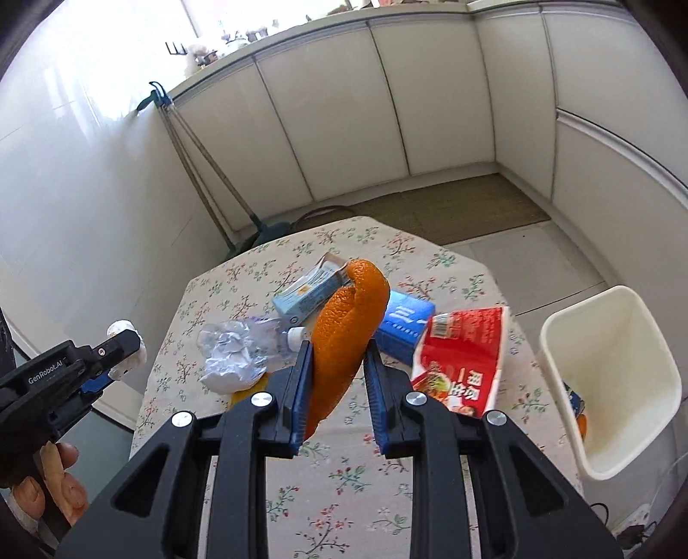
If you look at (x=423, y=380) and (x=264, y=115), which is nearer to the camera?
(x=423, y=380)

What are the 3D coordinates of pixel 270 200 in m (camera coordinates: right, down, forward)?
(-0.279, -0.342, 1.019)

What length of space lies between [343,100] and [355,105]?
0.045m

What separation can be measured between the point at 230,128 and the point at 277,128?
0.179 meters

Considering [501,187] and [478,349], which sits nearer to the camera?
[478,349]

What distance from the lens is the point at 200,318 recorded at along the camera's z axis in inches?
18.02

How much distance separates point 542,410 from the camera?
0.188 metres

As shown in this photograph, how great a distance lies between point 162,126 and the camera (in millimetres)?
675

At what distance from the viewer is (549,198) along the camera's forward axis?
623 millimetres

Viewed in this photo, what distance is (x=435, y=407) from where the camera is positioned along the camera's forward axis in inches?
2.84

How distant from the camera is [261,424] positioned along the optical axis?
0.069m

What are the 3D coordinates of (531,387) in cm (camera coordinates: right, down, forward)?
(20.4, 10.9, 21.0)

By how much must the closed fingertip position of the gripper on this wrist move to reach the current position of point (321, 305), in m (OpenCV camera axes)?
(-0.026, -0.006, 0.254)

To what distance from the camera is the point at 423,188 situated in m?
1.027

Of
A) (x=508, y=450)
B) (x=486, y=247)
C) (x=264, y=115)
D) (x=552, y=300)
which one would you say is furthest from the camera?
(x=264, y=115)

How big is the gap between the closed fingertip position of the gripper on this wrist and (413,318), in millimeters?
170

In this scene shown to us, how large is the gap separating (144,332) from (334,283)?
53.8cm

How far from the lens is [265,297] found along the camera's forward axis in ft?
1.409

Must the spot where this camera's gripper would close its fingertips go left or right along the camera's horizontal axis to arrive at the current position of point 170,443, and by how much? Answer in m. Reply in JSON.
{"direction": "left", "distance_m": 0.048}

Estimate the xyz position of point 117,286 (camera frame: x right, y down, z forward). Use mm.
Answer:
(-545, 4, 485)

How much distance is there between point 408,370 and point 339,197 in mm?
897

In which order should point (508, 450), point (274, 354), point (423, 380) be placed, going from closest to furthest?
point (508, 450) → point (423, 380) → point (274, 354)

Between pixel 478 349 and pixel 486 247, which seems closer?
pixel 478 349

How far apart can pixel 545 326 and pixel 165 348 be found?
62.6 centimetres

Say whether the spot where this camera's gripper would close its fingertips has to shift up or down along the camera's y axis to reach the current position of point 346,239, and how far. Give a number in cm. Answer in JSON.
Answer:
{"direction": "up", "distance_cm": 11.8}

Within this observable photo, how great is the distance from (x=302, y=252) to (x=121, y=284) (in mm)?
480

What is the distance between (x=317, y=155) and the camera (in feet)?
2.944
